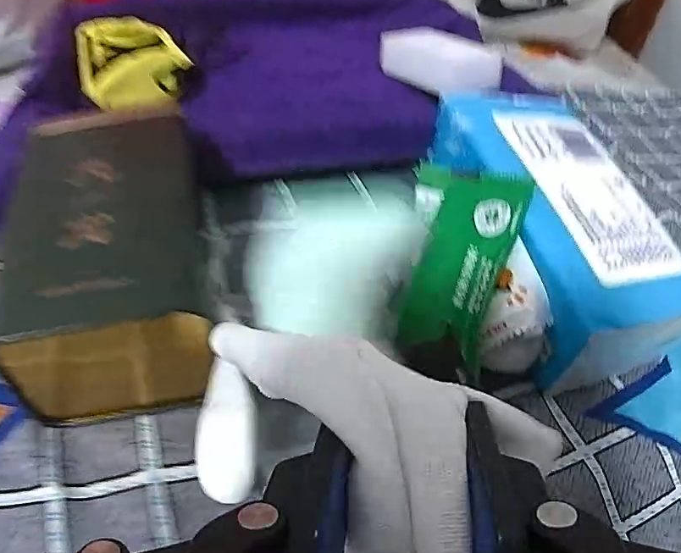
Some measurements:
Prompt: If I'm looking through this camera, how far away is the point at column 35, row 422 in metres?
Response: 0.176 meters

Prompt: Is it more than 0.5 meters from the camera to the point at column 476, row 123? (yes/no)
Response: no

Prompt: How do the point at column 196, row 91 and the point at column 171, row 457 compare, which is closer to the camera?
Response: the point at column 171, row 457

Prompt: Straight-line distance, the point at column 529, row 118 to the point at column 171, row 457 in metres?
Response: 0.236 meters

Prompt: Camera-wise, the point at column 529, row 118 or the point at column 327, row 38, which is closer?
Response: the point at column 529, row 118

